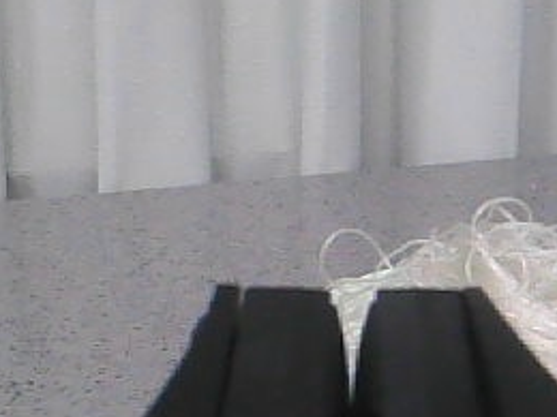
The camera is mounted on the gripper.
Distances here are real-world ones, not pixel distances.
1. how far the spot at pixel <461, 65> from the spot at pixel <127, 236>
~283 mm
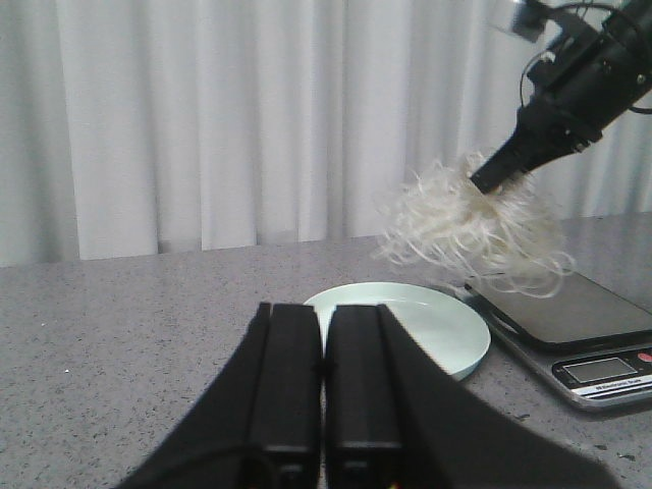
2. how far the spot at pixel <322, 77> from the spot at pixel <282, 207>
~202 mm
